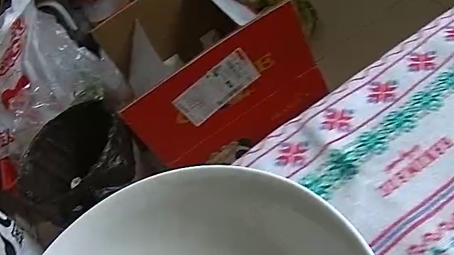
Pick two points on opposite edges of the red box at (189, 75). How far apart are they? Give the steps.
True size ≈ 30.0 cm
Edges: (125, 120), (292, 4)
Size in the image = √((292 - 125)² + (120 - 4)²) = 203 px
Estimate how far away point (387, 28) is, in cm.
114.0
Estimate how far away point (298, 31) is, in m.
0.73
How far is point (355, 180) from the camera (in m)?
0.22
